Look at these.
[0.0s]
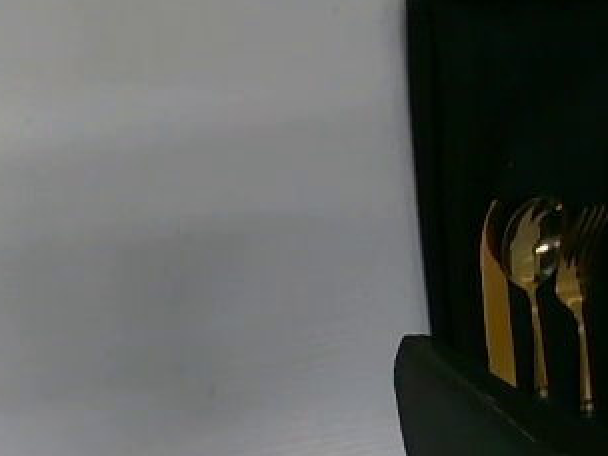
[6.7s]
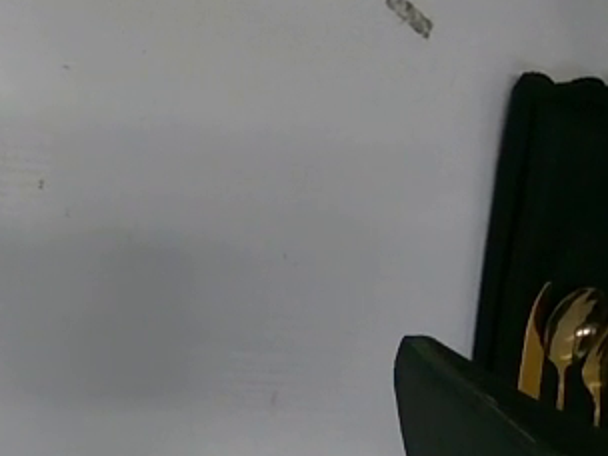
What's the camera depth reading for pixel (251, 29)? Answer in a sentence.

Looking through the camera, pixel (251, 29) is about 375 millimeters away.

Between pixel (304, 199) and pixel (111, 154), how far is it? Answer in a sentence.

The distance of pixel (111, 154) from pixel (304, 199) is about 99 millimeters.

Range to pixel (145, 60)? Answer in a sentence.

The range from the camera to pixel (145, 60) is 355 millimeters.

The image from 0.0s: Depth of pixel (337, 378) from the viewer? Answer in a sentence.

Seen from the camera, pixel (337, 378) lies at a depth of 382 millimeters.

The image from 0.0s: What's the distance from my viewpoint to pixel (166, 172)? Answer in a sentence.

The depth of pixel (166, 172) is 346 millimeters.

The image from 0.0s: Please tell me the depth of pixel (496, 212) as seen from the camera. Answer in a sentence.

Relative to the camera, pixel (496, 212) sits at a depth of 401 millimeters.

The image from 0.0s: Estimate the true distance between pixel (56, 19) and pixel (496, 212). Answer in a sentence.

The real-world distance between pixel (56, 19) and pixel (496, 212) is approximately 227 millimeters.

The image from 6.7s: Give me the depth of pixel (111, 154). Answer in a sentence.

The picture puts pixel (111, 154) at a depth of 352 millimeters.

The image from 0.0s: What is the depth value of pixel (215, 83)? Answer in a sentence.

In camera coordinates, pixel (215, 83) has a depth of 354 millimeters.

